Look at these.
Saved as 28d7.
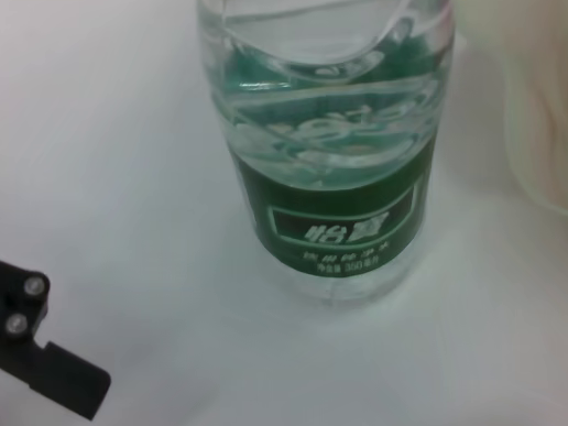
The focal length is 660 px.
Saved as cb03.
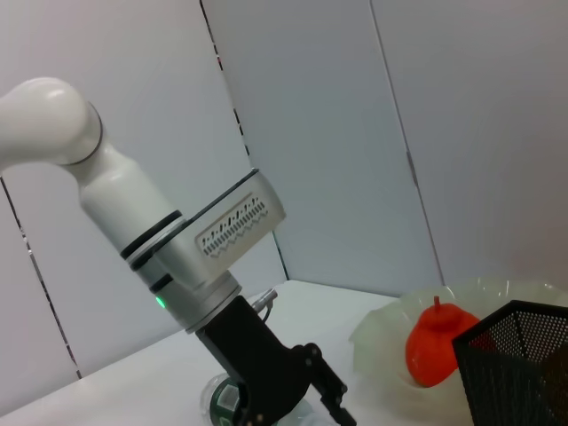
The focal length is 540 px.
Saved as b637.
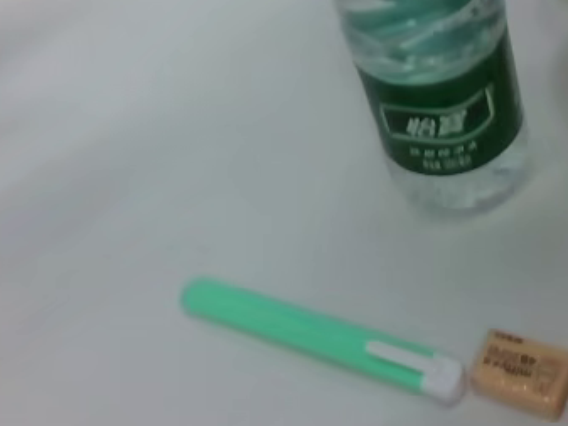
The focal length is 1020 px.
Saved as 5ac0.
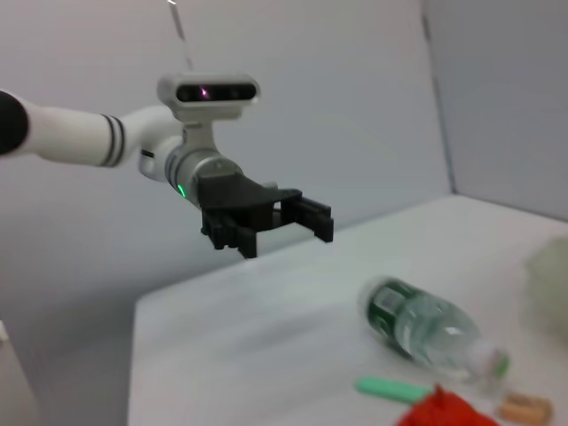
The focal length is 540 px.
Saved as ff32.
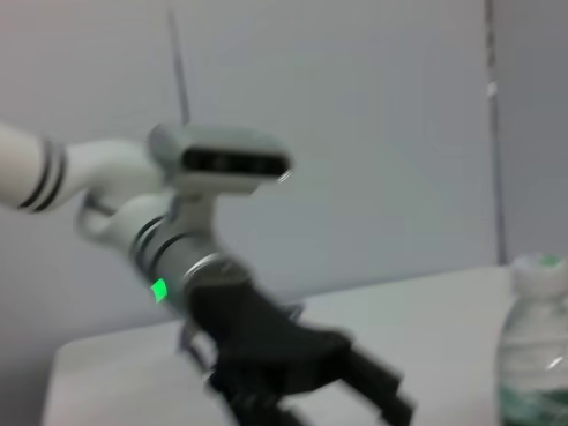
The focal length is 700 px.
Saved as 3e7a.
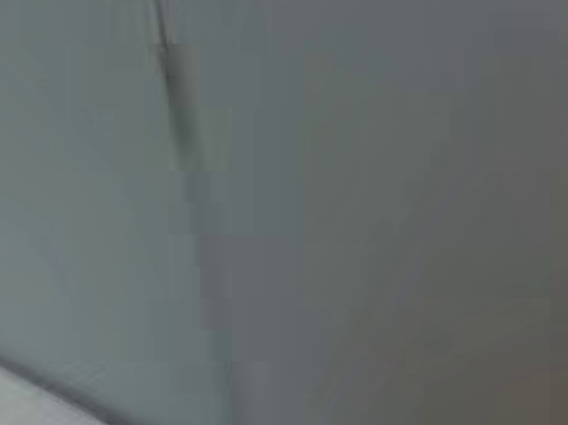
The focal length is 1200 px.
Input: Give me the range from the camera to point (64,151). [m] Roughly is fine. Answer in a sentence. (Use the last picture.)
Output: I'd say 0.54m.
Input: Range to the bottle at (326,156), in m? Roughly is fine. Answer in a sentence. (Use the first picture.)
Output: That's 0.15m.
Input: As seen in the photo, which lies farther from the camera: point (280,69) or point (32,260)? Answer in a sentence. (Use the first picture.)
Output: My answer is point (32,260).
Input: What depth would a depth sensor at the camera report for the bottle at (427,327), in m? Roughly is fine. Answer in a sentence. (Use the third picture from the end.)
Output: The bottle at (427,327) sits about 0.47m away.
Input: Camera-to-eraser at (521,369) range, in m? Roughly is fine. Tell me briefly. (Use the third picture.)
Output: Estimated at 0.36m.
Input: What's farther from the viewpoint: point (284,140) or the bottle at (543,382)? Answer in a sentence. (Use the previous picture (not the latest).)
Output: I'd go with point (284,140).
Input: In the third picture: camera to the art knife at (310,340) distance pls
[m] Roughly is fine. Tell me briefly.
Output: Around 0.40m.
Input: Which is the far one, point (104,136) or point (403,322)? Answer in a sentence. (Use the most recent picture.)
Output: That's point (104,136).
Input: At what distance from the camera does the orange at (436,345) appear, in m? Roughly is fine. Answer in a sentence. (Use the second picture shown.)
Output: The camera is 0.52m from the orange at (436,345).
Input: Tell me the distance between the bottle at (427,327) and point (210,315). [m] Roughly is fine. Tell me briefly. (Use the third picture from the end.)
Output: Estimated: 0.36m.
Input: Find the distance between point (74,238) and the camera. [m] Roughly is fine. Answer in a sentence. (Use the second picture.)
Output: Its depth is about 0.87m.
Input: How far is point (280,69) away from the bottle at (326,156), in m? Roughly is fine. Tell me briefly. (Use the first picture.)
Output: Around 0.03m.
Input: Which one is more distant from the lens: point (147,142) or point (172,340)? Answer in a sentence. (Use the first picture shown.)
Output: Point (147,142) is further away.
